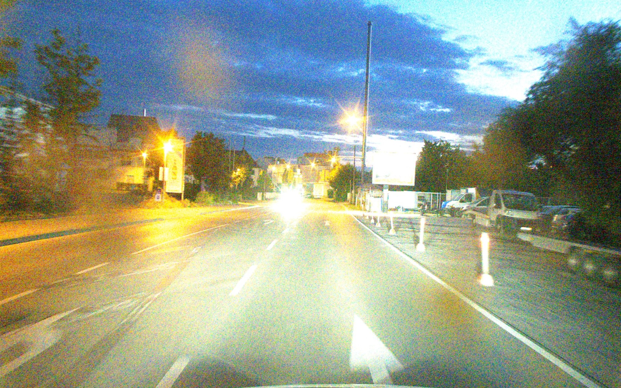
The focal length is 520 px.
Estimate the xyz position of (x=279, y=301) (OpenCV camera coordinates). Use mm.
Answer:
(-500, 1474, 7267)

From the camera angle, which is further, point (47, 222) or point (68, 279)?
point (47, 222)

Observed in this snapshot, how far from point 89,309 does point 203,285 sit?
218 centimetres

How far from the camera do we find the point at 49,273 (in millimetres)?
9316

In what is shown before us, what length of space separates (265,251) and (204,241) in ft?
10.3

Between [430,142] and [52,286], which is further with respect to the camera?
[430,142]

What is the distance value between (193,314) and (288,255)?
20.7 ft

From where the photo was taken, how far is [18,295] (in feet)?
24.5

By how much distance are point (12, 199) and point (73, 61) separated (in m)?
5.98

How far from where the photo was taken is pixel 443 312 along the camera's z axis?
6894 mm

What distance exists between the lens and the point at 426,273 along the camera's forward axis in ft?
33.2

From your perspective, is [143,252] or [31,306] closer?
[31,306]

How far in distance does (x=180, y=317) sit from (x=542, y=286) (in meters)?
6.43

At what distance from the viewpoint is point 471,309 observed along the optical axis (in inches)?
274

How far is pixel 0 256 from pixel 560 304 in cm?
1102

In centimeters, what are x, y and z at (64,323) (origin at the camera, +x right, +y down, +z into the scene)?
(-282, 142, 587)

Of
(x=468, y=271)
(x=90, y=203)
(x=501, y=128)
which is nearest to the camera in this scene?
(x=468, y=271)

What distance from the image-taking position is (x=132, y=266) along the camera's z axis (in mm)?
10382

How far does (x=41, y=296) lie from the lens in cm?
732

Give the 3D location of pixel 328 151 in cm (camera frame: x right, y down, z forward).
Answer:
(154, -454, 6265)

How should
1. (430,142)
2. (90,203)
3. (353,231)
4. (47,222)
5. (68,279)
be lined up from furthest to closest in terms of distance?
(430,142) → (90,203) → (353,231) → (47,222) → (68,279)

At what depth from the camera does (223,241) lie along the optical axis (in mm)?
15798

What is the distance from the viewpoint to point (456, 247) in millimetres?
15983
